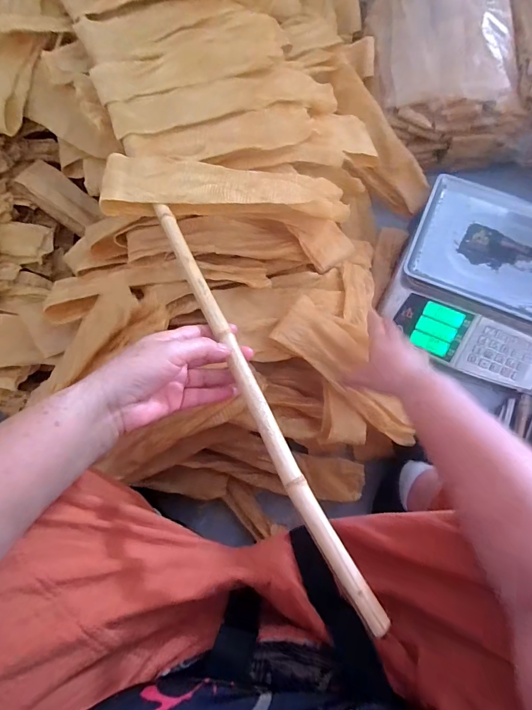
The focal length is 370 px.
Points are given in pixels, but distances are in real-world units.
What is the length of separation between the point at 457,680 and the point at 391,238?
2.300 feet

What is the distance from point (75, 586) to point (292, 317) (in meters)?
0.38

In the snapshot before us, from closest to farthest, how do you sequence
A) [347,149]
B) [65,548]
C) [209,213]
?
[65,548]
[209,213]
[347,149]

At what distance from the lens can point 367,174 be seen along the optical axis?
765 millimetres

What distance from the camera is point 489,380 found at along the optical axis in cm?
70.8

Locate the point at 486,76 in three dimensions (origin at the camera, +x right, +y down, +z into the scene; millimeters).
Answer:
(418, -528, 696)

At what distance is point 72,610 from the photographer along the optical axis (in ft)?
0.94

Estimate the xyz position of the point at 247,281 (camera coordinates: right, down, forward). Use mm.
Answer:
(-27, -108, 542)

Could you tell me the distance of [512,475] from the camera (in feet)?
0.85

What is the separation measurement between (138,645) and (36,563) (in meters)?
0.11

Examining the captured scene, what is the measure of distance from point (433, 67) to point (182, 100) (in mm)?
519

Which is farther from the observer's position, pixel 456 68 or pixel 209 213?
pixel 456 68

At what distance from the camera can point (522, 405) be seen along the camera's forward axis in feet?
2.29

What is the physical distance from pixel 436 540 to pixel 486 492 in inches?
3.82

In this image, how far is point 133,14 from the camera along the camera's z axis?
0.61 m

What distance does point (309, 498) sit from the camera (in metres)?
0.29

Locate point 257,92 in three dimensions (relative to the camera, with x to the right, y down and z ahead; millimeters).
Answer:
(-13, -394, 551)

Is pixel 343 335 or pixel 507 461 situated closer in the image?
pixel 507 461

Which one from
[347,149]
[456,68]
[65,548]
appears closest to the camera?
[65,548]

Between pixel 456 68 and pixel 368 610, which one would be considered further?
pixel 456 68

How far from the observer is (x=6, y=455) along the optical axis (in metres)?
0.24

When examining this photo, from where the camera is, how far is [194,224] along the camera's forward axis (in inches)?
20.05

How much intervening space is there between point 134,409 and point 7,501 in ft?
0.32
